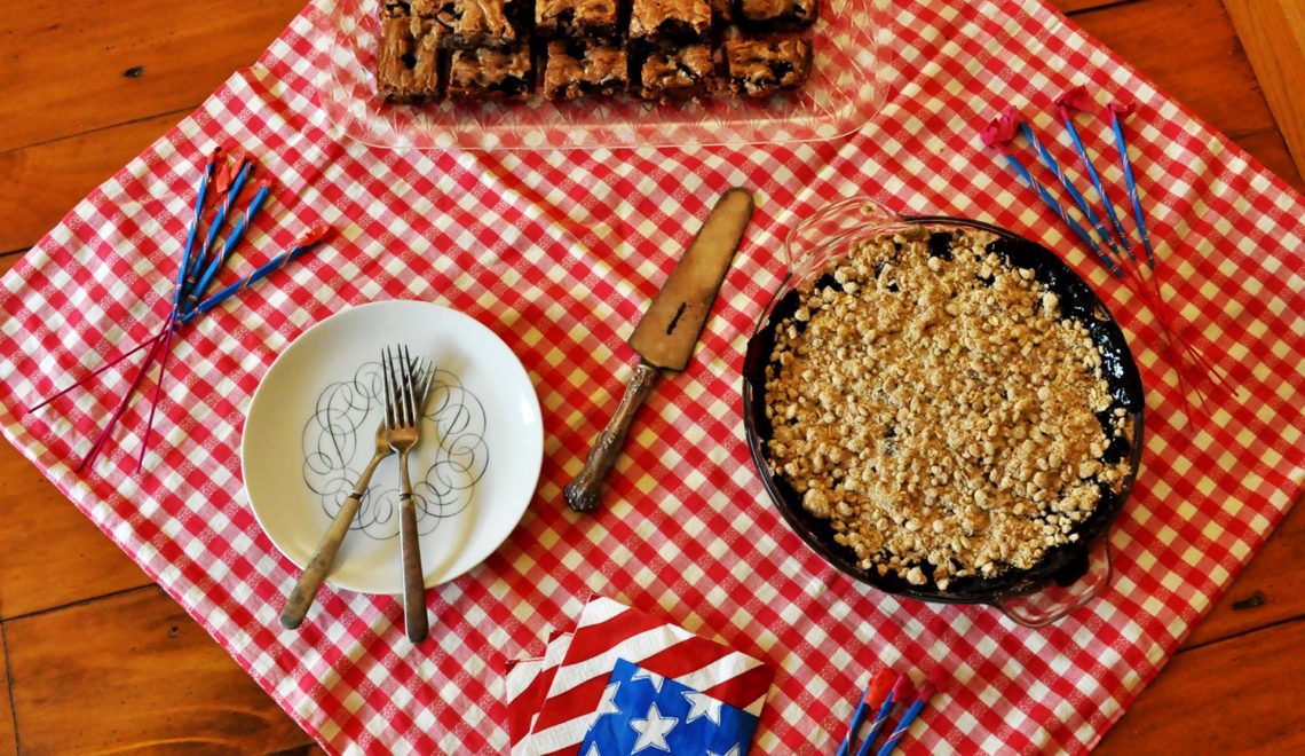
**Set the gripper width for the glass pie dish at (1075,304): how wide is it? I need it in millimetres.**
218

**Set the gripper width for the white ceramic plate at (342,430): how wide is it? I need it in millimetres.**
186

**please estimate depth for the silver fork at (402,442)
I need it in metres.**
0.881

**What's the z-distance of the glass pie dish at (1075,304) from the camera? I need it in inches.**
33.1

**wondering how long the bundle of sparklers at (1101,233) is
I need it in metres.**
0.229

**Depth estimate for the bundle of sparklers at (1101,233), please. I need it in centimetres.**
90.6

